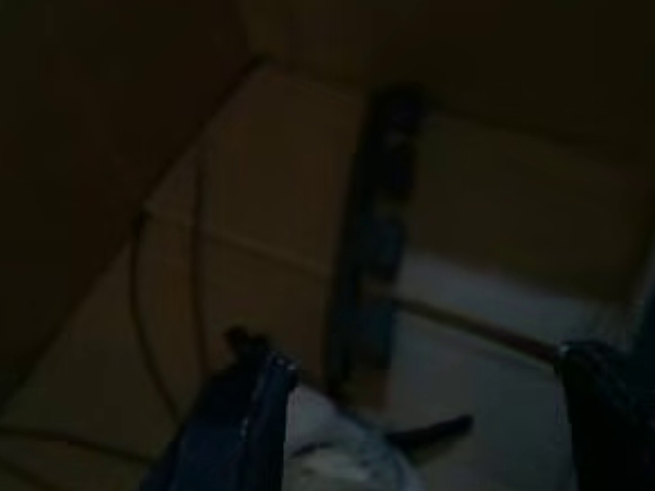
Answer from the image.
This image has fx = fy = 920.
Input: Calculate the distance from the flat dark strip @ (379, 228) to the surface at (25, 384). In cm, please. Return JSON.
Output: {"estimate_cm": 15.1}
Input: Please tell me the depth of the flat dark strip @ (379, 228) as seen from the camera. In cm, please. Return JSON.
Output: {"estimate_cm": 36.6}
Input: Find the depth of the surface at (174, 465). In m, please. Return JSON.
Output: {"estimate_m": 0.078}
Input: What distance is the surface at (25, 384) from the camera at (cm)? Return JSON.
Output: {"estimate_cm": 36.1}
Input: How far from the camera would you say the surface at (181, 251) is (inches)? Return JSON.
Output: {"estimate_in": 15.1}
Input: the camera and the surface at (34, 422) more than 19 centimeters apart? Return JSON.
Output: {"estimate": true}
